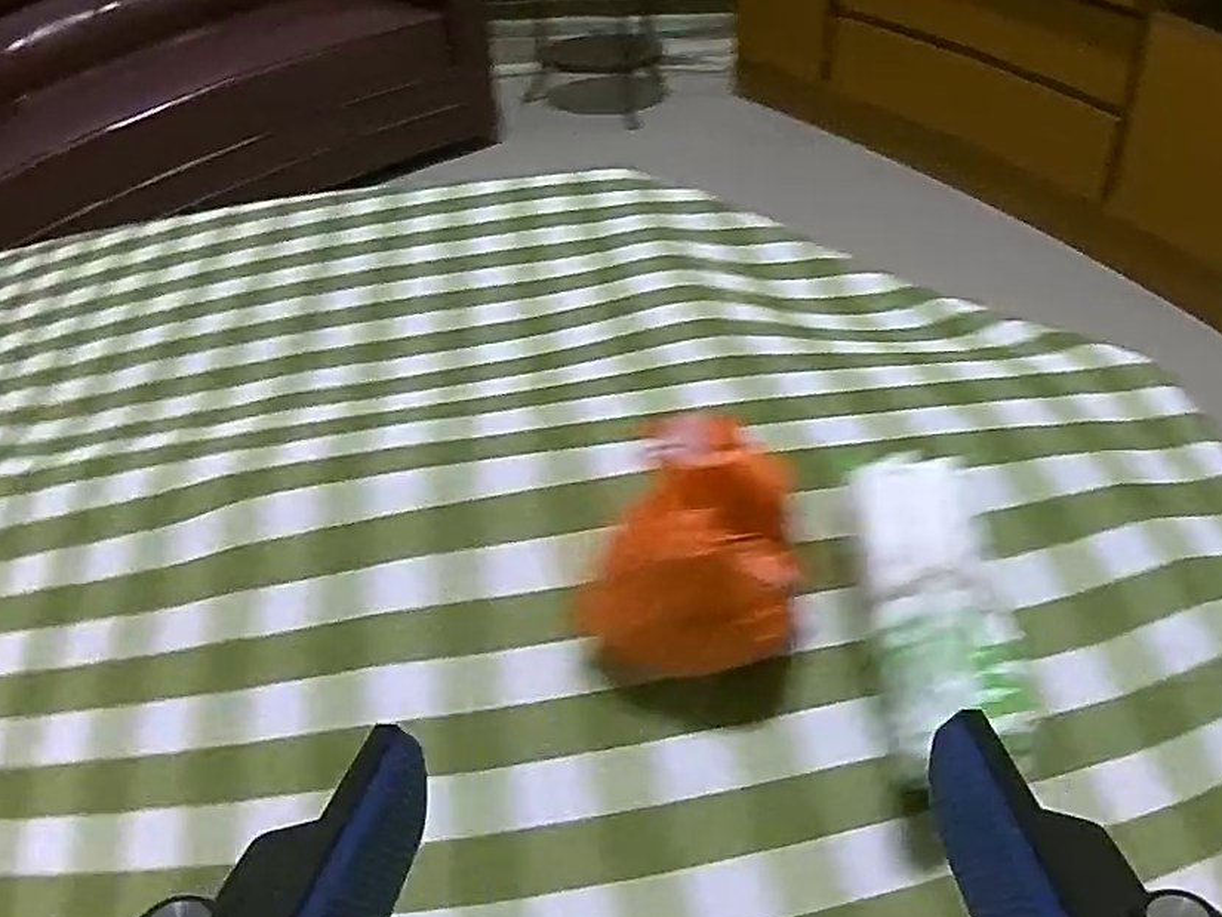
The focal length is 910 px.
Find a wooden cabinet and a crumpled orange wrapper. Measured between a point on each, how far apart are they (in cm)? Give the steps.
Wooden cabinet: pixel (1079, 34), depth ≈ 124.9 cm
Crumpled orange wrapper: pixel (701, 575), depth ≈ 16.5 cm
Gap across the image ≈ 103.4 cm
Depth gap = 124.9 − 16.5 = 108.4 cm
Distance = √(gap across the image² + depth gap²) = √(103.4² + 108.4²) = 149.8 cm
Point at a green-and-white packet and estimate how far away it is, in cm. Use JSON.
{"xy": [938, 619], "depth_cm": 17.0}
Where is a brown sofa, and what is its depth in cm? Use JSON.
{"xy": [71, 5], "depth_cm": 137.2}
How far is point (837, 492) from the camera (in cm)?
22.1
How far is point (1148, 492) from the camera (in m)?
0.219
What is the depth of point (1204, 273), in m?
1.293
